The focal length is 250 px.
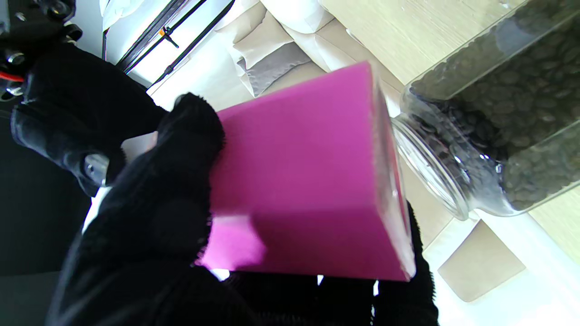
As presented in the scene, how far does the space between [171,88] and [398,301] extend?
3.586 ft

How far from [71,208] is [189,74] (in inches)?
72.28

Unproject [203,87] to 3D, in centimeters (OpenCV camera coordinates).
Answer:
(-28.6, -29.7, 91.4)

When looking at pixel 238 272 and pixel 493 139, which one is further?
pixel 493 139

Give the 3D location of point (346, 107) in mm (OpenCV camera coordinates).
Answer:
(22, -20, 81)

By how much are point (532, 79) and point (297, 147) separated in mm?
146

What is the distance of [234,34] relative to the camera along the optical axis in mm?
971

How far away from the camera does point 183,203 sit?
62 mm

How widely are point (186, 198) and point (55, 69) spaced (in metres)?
0.170

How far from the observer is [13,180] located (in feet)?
5.870

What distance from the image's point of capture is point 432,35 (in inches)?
13.29

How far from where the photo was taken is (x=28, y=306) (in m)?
1.431

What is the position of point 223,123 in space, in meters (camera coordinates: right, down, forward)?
(-0.025, -0.019, 0.106)

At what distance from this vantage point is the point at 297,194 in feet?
0.235

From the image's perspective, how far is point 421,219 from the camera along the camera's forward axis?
469 mm

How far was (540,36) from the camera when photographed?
134mm

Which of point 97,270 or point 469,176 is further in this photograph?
point 469,176

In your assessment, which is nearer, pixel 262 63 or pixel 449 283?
pixel 449 283

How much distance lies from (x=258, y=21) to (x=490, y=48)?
0.967m

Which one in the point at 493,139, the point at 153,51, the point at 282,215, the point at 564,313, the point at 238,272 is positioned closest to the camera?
the point at 282,215

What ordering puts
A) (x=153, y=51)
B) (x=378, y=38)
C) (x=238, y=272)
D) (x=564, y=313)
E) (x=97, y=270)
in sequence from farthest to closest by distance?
(x=153, y=51) > (x=378, y=38) > (x=564, y=313) > (x=238, y=272) > (x=97, y=270)

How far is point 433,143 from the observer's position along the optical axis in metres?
0.162

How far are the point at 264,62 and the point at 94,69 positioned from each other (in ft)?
2.296
